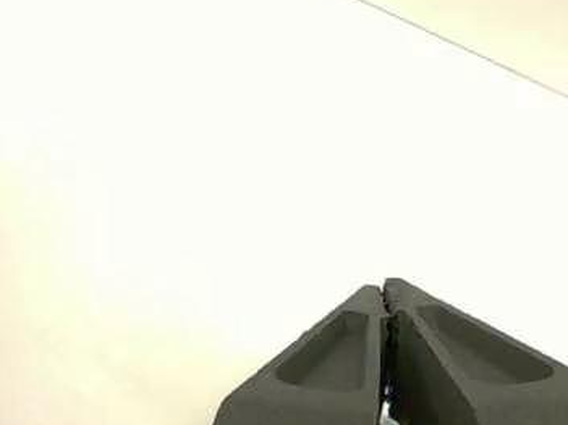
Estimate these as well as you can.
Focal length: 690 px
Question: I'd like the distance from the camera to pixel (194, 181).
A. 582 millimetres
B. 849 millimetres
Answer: A

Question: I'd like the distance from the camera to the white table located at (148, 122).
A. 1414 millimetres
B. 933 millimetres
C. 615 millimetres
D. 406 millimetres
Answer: C

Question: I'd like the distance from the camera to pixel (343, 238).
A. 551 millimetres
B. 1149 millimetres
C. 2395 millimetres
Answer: A

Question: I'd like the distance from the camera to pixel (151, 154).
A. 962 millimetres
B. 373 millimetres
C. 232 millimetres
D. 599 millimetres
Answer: D

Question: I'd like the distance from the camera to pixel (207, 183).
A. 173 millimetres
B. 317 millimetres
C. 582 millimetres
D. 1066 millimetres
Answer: C

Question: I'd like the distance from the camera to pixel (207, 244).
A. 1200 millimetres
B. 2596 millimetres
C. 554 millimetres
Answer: C

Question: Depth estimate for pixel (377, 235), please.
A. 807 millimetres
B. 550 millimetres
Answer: B

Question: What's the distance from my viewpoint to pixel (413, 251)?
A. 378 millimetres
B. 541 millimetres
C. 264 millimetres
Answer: B

